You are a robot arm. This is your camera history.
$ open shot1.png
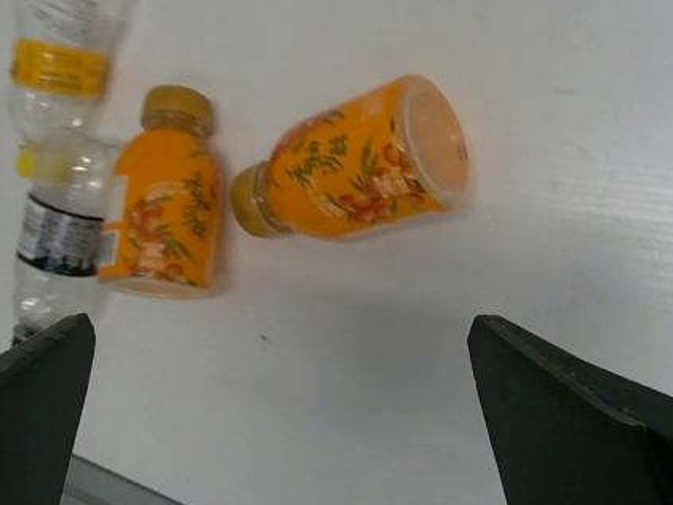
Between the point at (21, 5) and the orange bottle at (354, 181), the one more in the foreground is the orange bottle at (354, 181).
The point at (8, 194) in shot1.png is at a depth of 446 millimetres.
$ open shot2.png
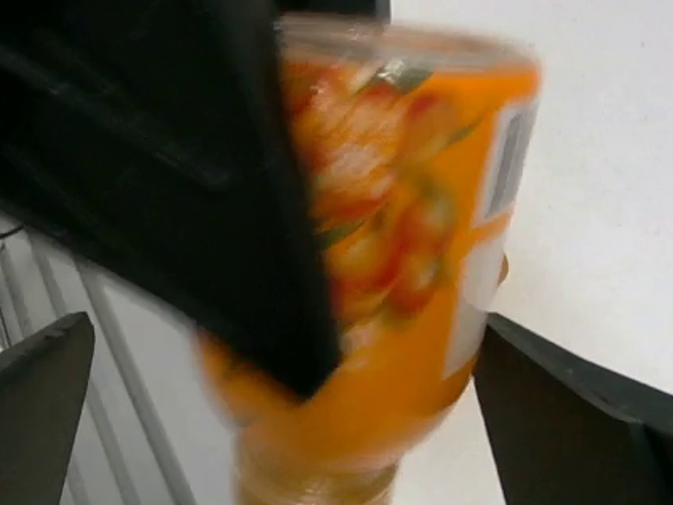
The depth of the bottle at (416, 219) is 99 millimetres.
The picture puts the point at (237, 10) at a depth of 86 millimetres.
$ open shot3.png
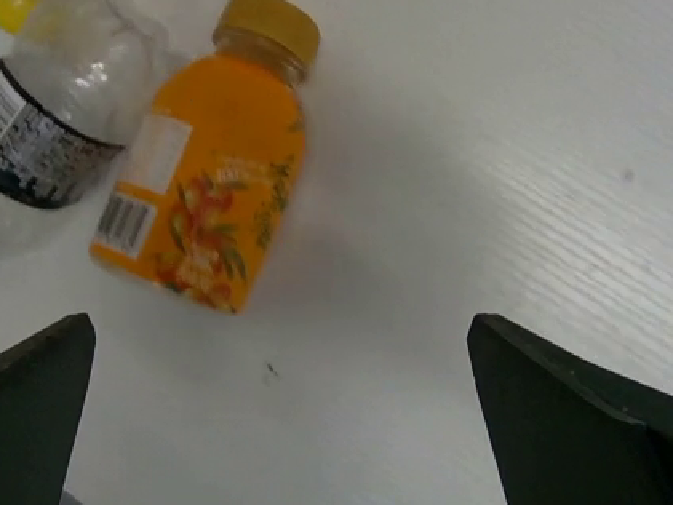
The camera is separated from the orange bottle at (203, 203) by 212 millimetres.
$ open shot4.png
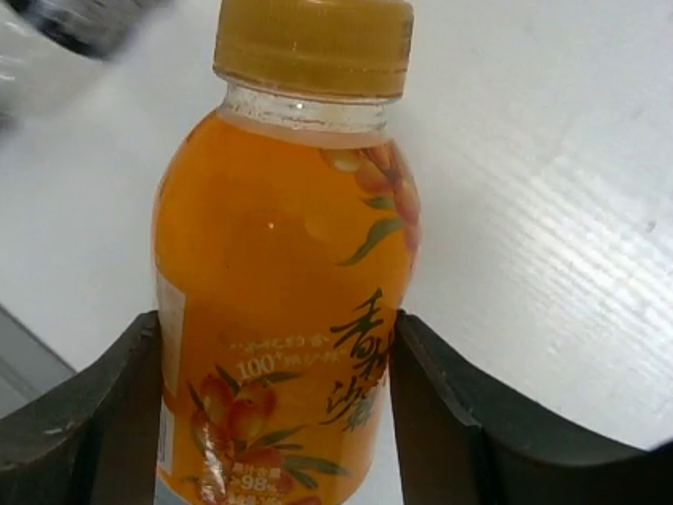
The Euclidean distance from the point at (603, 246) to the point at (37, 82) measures 236 millimetres.
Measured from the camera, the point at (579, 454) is 69 millimetres away.
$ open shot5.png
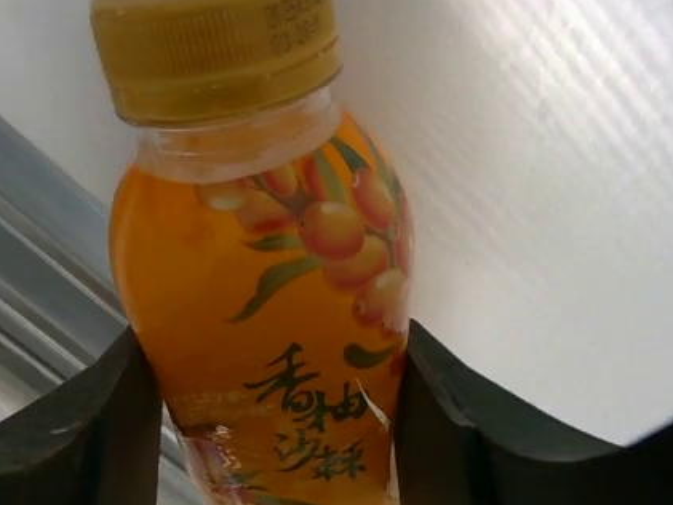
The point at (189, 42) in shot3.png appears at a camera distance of 272 millimetres.
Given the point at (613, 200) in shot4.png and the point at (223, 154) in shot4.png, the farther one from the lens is the point at (613, 200) in shot4.png.
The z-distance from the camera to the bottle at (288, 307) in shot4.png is 124 millimetres.
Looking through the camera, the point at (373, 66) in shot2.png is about 91 millimetres away.
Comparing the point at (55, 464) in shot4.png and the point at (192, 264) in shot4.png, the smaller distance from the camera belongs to the point at (55, 464) in shot4.png.
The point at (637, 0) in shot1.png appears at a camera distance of 289 millimetres.
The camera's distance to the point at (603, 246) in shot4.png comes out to 242 millimetres.
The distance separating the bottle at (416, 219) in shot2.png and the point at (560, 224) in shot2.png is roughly 412 millimetres.
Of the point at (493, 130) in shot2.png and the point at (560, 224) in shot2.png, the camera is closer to the point at (493, 130) in shot2.png.
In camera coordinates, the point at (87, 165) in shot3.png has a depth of 248 millimetres.
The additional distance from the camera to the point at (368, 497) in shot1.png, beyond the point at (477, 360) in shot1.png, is 192 millimetres.
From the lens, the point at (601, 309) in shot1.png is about 296 millimetres away.
